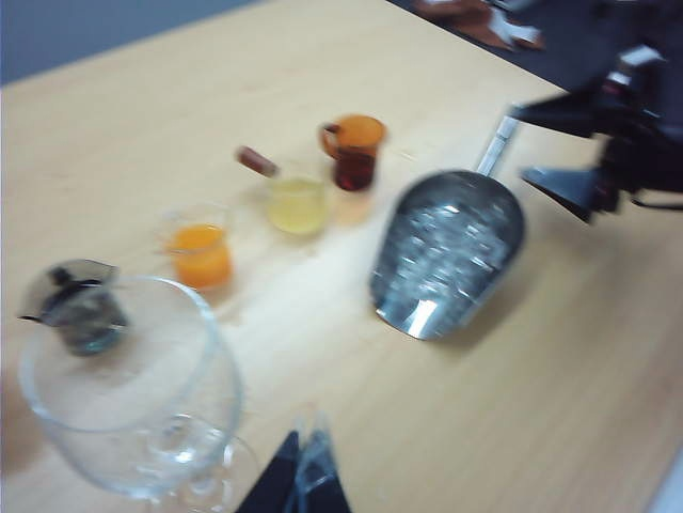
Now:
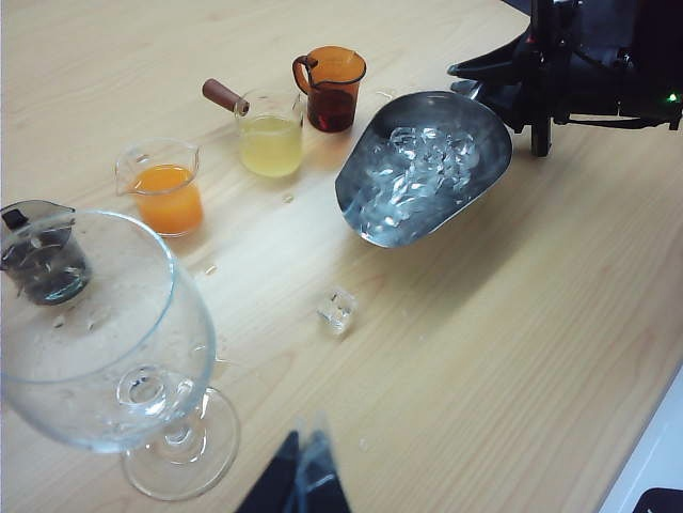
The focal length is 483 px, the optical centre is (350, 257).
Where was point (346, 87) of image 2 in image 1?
[368, 150]
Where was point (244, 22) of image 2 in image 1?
[273, 91]
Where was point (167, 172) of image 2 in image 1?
[201, 232]
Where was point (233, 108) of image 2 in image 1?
[262, 171]
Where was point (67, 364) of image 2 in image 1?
[105, 413]
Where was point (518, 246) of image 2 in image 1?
[533, 298]
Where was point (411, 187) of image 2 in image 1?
moved
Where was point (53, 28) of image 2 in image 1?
[101, 99]
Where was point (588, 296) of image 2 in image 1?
[605, 348]
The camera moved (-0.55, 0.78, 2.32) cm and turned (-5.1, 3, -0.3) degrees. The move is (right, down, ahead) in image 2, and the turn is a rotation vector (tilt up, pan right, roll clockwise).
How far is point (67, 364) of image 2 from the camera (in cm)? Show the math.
Same point in image 1: (105, 413)
Lens distortion: small
Without the rotation = (105, 413) rotated by (5.1, -3, 0.3) degrees = (78, 369)
Parallax in x = 78 − 67 = 11 px
Pixels from centre = 78 − 350 = -272 px
Depth = (focal length × move right − pixels from centre × move ahead) ÷ parallax = (483 × (-0.55) − (-272) × 2.32) ÷ 11 = (-265.65 − (-631.04)) ÷ 11 = 365.39 ÷ 11 = 33.2 cm
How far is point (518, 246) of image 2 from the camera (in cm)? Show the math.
Same point in image 1: (533, 298)
Lens distortion: small
Without the rotation = (533, 298) rotated by (5.1, -3, 0.3) degrees = (504, 255)
Parallax in x = 504 − 518 = -14 px
Pixels from centre = 504 − 350 = 154 px
Depth = (focal length × move right − pixels from centre × move ahead) ÷ parallax = (483 × (-0.55) − 154 × 2.32) ÷ (-14) = (-265.65 − 357.28) ÷ (-14) = -622.93 ÷ (-14) = 44.5 cm
